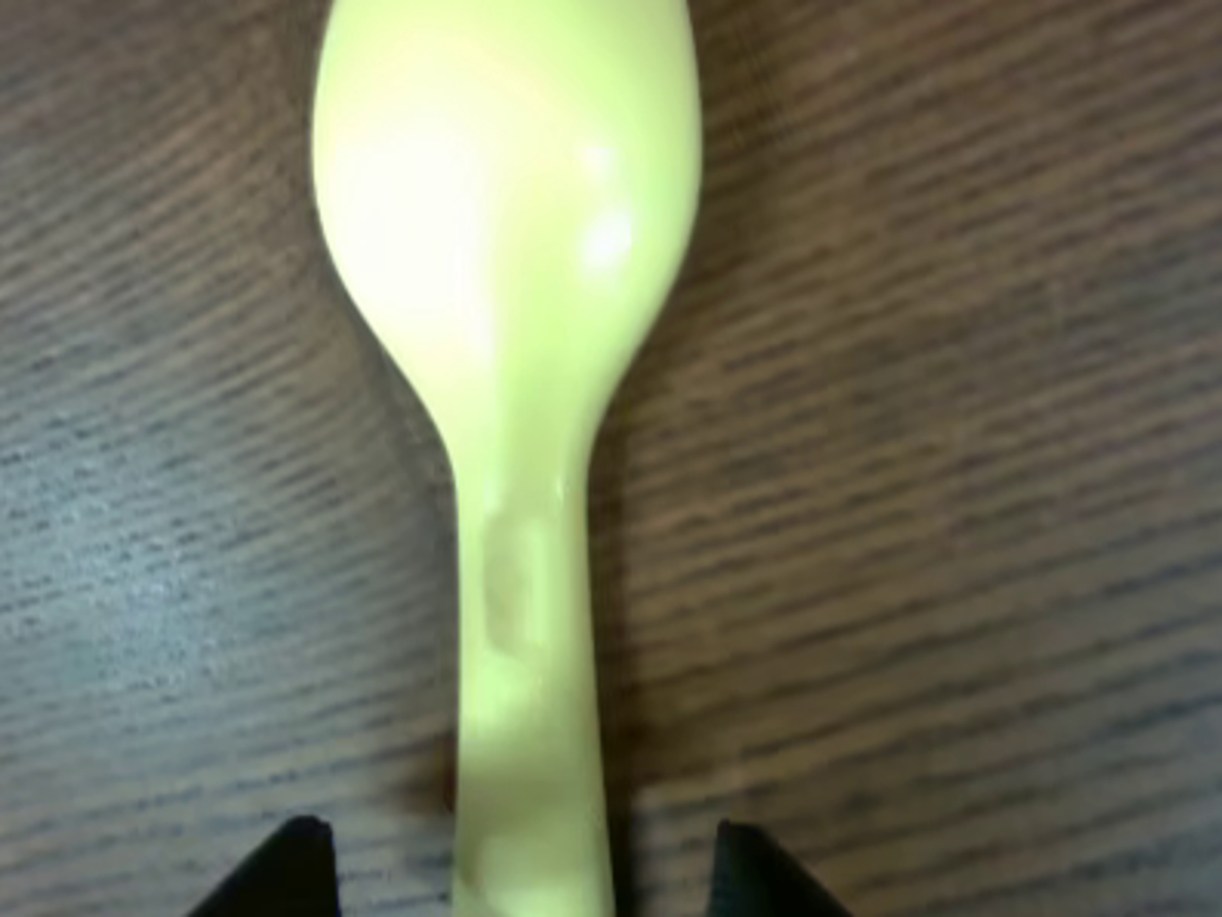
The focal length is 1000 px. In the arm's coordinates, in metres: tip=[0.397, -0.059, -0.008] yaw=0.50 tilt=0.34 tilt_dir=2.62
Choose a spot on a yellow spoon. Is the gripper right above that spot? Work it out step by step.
Yellow spoon: at (509, 130)
Where the gripper would land: (520, 868)
Offset right in the image: about -0.001 m
Offset up in the image: about 0.067 m
Image right, in the arm's axes = (cos(yaw), sin(yaw)) = (cos(0.50), sin(0.50)) = (0.878, 0.479)
Image up, in the arm's axes = (-sin(yaw), cos(yaw)) = (-0.479, 0.878)
Move = offset right * image right + offset up * image up = -0.001 * (0.878, 0.479) + 0.067 * (-0.479, 0.878) = (-0.033, 0.058) m
Goal = tip + move = (0.397, -0.059) + (-0.033, 0.058) = (0.364, -0.001) m
Length of the move = sqrt((-0.033)^2 + 0.058^2) = 0.067 m
Lined up (within 0.02 m)? 0.067 >= 0.02, so no
